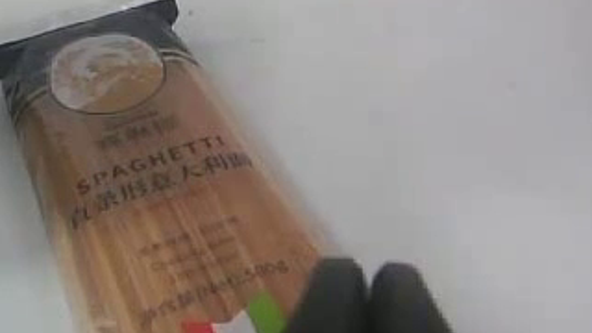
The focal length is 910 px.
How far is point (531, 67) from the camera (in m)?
0.451
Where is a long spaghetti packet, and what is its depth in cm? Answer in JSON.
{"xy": [185, 254], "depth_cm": 32.3}
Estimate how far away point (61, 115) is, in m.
0.396
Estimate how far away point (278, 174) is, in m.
0.399
